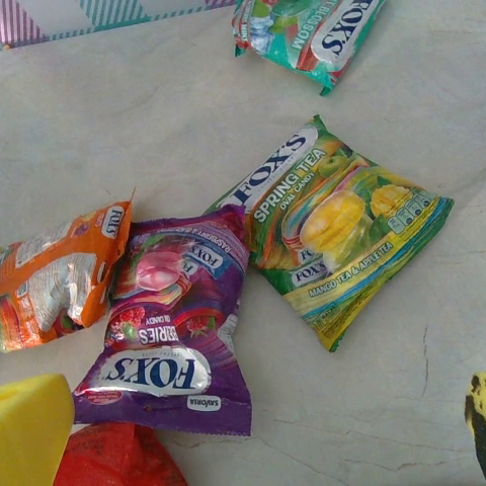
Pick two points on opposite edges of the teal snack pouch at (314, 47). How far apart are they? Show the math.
Actual span ~ 12.1 cm
Endpoints: (236, 47), (358, 47)
Span in pixels = 358 - 236 = 122 px
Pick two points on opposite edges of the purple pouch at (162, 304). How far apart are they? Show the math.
Actual span ~ 16.1 cm
Endpoints: (162, 220), (162, 428)
Span in pixels = 428 - 220 = 208 px
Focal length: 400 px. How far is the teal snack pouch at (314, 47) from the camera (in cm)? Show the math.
Depth = focal length * actual span / span in pixels = 400 * 12.1 / 122 = 39.7 cm
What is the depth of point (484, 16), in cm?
35.9
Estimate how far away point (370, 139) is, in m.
0.34
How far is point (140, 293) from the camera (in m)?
0.30
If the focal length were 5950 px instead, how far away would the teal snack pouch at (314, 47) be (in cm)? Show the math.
Depth = focal length * actual span / span in pixels = 5950 * 12.1 / 122 = 590.1 cm
